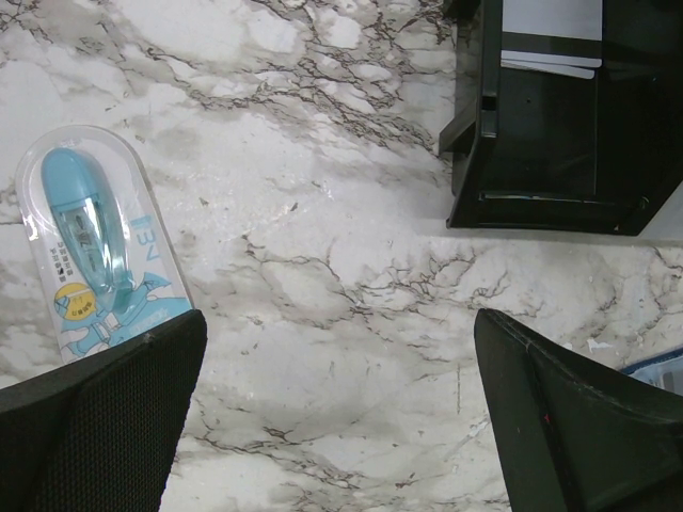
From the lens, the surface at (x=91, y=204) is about 26.9 centimetres away.
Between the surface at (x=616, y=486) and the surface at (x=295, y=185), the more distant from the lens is the surface at (x=295, y=185).
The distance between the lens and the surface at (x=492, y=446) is 29.5 centimetres.
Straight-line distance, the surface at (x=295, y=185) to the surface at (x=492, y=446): 21.1 centimetres.
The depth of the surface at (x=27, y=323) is 28.0 centimetres.
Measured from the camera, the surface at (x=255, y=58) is 29.3 centimetres away.
